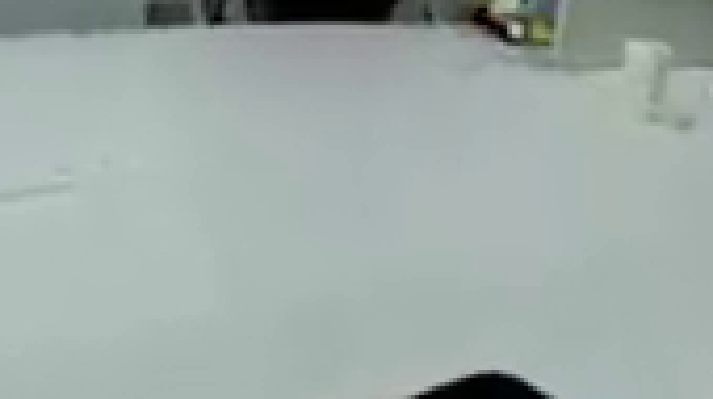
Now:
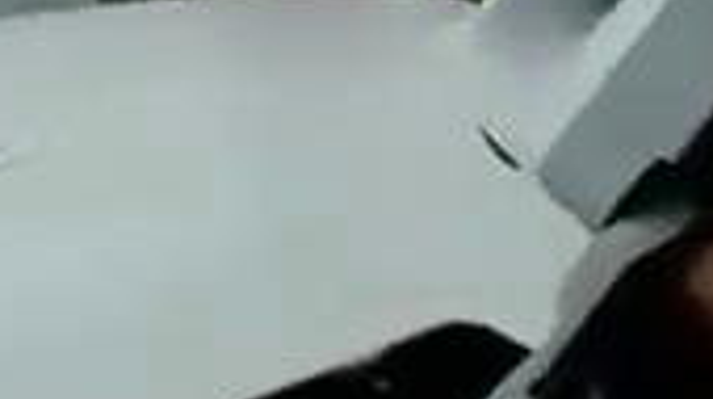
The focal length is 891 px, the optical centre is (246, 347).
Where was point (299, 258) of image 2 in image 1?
[342, 299]
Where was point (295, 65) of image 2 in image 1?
[338, 101]
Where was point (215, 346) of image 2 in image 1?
[263, 381]
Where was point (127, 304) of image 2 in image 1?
[179, 335]
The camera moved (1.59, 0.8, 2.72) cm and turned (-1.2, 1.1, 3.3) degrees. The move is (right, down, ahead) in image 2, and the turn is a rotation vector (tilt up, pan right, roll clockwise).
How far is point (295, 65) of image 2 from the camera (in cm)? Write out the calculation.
In image 1: (338, 101)
Lens distortion: too large to triangulate
Depth ~ 100.0 cm
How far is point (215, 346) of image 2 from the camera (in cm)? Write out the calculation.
In image 1: (263, 381)
Lens distortion: small
Corrected for the turn = (263, 381) rotated by (1.2, -1.1, -3.3) degrees = (247, 362)
Parallax in x = 247 - 215 = 32 px
Pixels from centre = 247 - 246 = 1 px
Depth = (focal length * move right - pixels from centre * move ahead) / parallax = (891 * 1.59 - 1 * 2.72) / 32 = (1416.69 - 2.72) / 32 = 1413.97 / 32 = 44.2 cm
